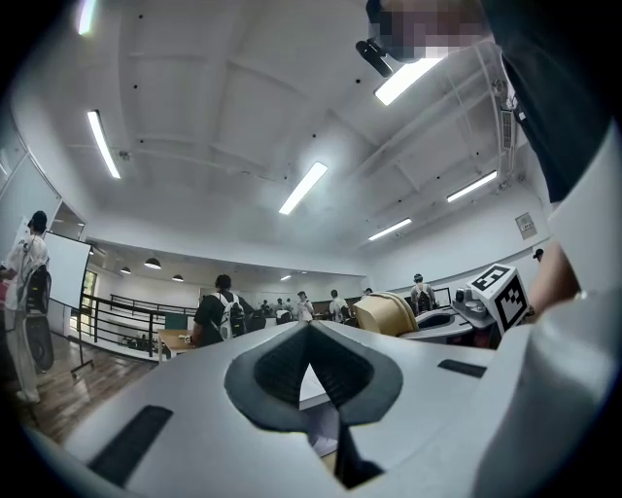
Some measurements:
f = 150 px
Query: The spot at (400, 231): how much farther than the spot at (208, 221)?
Result: 1.5 m farther.
Query: How far does the camera sit from the spot at (259, 302)?
Result: About 6.8 m.
Query: Find the distance between the spot at (194, 206) and the camera.
Result: It's roughly 2.9 m from the lens.
Query: What is the depth value of the spot at (198, 166)?
Result: 2.4 m or so.
Query: Please tell me whether the spot at (309, 266) or the spot at (274, 204) is farther from the camera.
Result: Looks like the spot at (309, 266).
